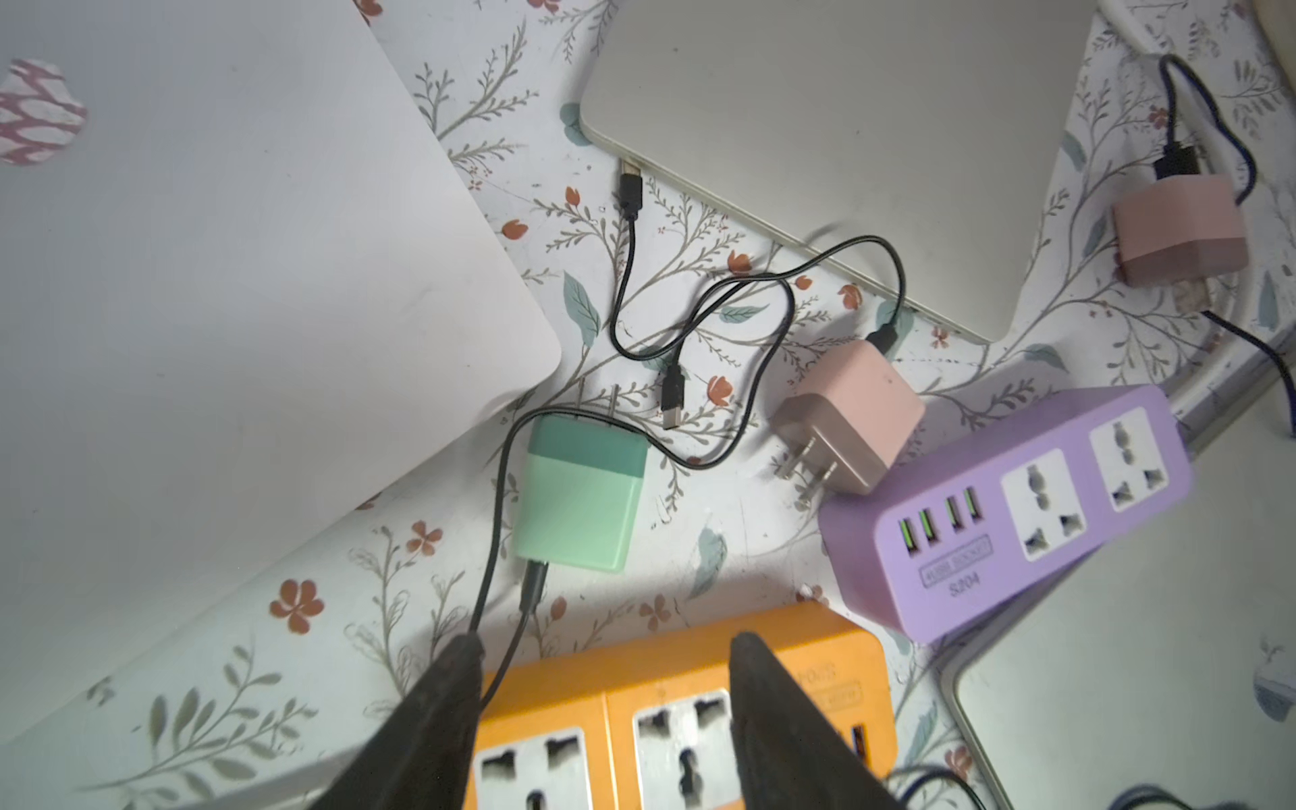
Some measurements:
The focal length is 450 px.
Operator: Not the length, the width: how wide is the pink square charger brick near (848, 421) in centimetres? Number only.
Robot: 4.8
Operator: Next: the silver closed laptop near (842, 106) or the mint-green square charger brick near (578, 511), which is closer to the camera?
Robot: mint-green square charger brick
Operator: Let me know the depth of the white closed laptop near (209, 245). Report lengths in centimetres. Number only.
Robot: 14.2
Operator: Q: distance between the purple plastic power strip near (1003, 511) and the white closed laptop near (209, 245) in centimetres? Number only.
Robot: 29.2
